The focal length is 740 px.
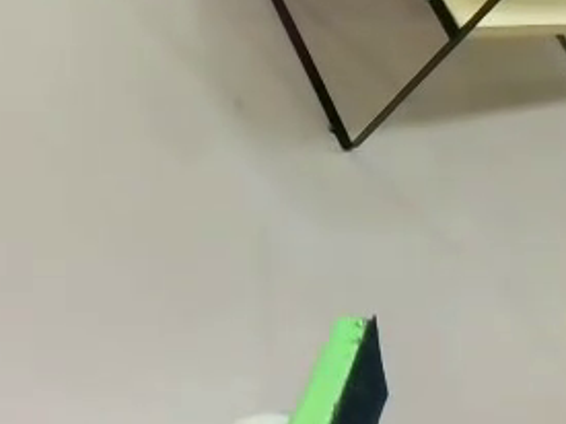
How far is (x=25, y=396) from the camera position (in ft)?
1.430

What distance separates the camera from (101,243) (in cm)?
54.1

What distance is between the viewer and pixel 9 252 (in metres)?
0.483

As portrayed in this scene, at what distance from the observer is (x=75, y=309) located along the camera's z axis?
0.496 meters

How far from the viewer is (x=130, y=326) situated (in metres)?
0.521

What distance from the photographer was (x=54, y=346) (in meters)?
0.471

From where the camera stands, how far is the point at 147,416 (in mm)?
490
